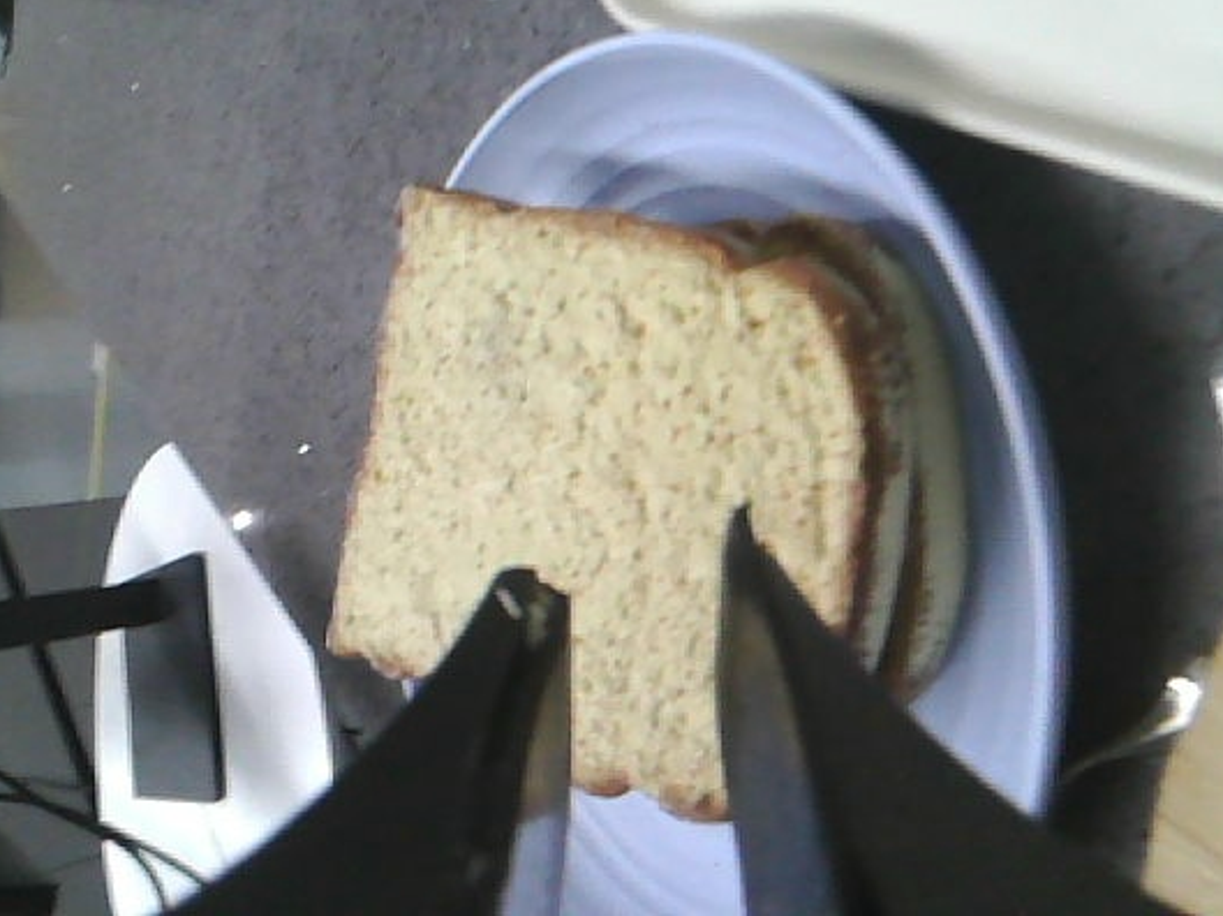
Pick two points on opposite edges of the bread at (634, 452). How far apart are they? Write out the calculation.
Actual size ≈ 10.8 cm
Edges: (578, 782), (673, 228)
Apparent size = √((673 − 578)² + (782 − 228)²) = 562 px
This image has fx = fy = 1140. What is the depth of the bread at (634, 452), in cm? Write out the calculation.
Depth = focal length × actual size ÷ apparent size = 1140 × 10.8 ÷ 562 = 21.9 cm
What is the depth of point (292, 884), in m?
0.065
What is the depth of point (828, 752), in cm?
7.8
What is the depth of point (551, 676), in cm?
9.9
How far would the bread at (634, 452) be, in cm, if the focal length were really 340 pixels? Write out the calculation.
Depth = focal length × actual size ÷ apparent size = 340 × 10.8 ÷ 562 = 6.5 cm
